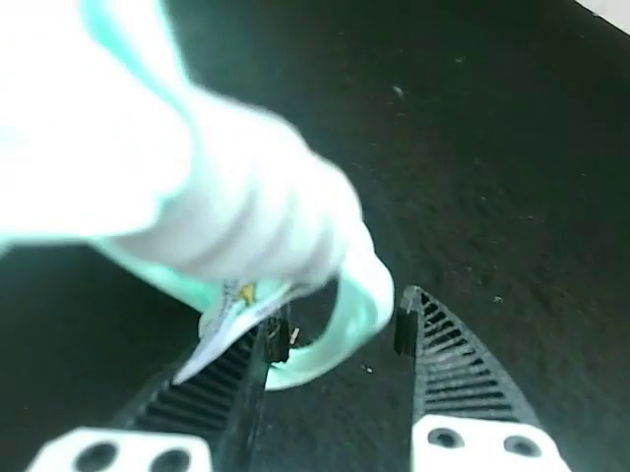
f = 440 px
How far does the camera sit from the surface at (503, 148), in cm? 28.7
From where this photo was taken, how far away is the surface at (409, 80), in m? 0.303
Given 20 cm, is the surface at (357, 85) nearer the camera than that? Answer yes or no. No
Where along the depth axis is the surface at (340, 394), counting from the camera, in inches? 7.7
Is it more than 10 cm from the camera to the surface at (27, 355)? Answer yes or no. Yes
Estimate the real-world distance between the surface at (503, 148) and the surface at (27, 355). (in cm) 27.8
